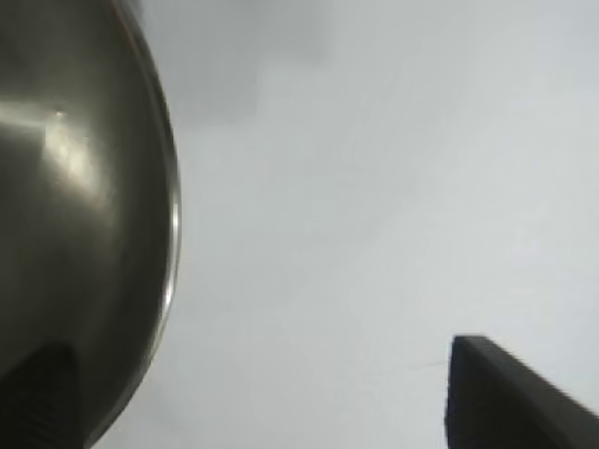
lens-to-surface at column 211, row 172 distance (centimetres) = 25.3
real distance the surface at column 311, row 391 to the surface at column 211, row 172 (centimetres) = 9.6
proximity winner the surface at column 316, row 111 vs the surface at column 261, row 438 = surface at column 316, row 111
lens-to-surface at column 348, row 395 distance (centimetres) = 28.1
